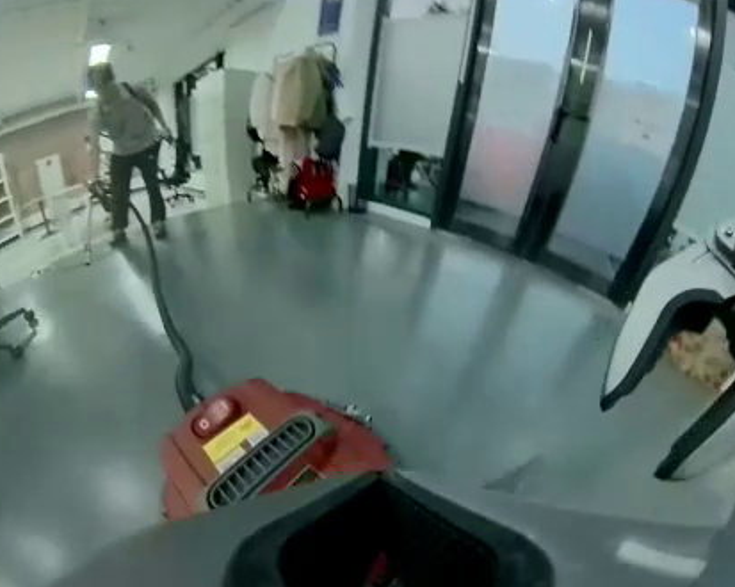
Operator: Work out whether the spot at (210, 241) or the spot at (536, 361) is the more distant one. Format: JSON
Robot: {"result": "spot at (210, 241)"}
Operator: is the spot at (524, 338) more distant from the lens than the spot at (145, 433)
Format: JSON
Robot: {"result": true}
Operator: How far back from the lens is the spot at (397, 458)? I need it in mm. Format: JSON
Robot: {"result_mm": 598}
Operator: Tell me the distance from the camera to the spot at (175, 310). I need it in mm. Format: JSON
Robot: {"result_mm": 1083}
Operator: depth of the spot at (308, 353)
I need it in mm. Format: JSON
Robot: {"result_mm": 913}
Operator: How far from the spot at (210, 241) is the spot at (524, 338)? I need it in mm. Format: JSON
Robot: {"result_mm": 2030}
